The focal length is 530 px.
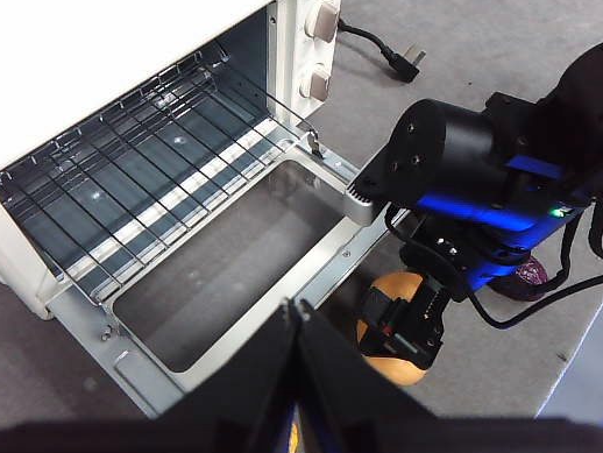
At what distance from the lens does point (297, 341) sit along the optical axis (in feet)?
0.356

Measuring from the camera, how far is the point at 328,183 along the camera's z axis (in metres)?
0.526

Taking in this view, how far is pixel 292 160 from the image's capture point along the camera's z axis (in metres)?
0.538

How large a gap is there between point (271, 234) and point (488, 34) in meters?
0.438

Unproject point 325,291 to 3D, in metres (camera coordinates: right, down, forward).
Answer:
(0.020, 0.056, 0.453)

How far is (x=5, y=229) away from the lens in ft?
1.123

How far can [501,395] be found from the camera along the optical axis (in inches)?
17.91

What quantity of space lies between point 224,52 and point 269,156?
12.3 cm

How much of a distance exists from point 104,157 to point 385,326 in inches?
13.06

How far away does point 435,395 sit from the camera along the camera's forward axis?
1.480 feet

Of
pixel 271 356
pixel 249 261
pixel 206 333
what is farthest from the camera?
pixel 249 261

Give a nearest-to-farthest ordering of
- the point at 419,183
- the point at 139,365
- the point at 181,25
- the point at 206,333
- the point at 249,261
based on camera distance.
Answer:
the point at 419,183 → the point at 181,25 → the point at 139,365 → the point at 206,333 → the point at 249,261

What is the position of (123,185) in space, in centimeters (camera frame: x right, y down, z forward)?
(-17.6, -4.0, 52.1)

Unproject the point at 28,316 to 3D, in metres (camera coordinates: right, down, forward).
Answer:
(-0.241, 0.079, 0.468)

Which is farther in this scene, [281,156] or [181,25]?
[281,156]

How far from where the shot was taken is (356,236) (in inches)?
19.07

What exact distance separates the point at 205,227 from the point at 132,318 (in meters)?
0.113

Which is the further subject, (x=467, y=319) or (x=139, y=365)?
(x=467, y=319)

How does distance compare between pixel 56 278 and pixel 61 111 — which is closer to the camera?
pixel 61 111

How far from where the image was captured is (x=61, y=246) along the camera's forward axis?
468mm

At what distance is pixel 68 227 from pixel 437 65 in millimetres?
484

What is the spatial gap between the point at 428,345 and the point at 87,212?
31.9 cm

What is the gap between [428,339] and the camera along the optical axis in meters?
0.380
